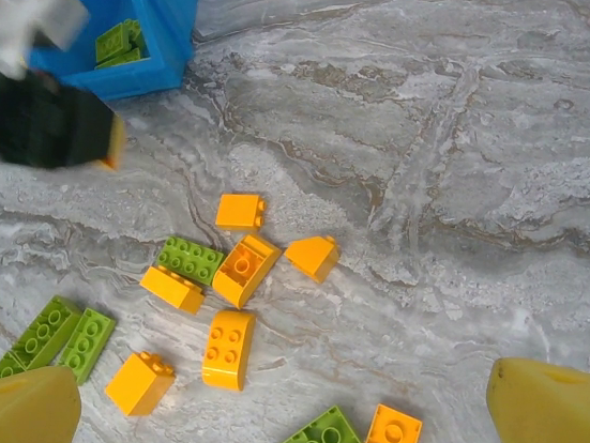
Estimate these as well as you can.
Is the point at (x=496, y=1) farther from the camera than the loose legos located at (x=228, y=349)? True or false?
true
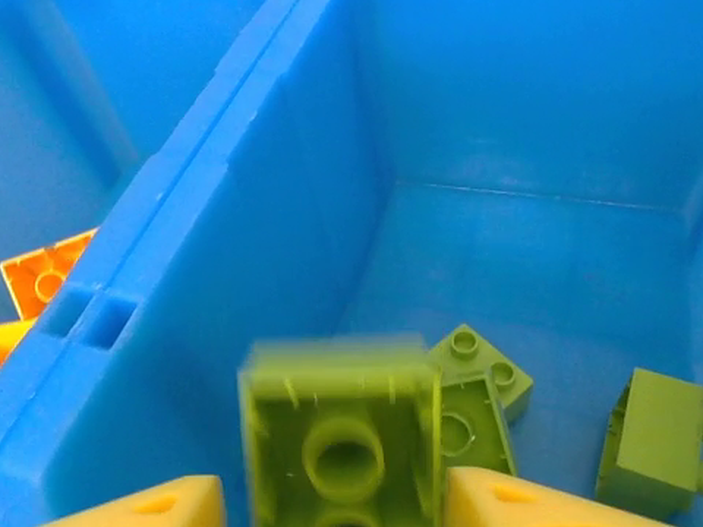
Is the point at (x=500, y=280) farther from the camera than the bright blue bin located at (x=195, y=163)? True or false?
true
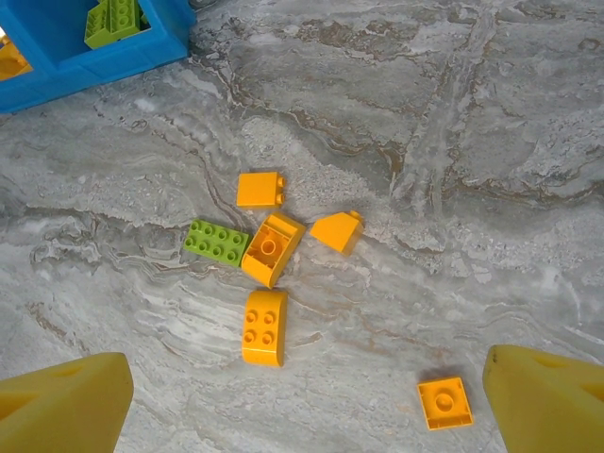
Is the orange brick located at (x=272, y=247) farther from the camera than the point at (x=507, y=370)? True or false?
true
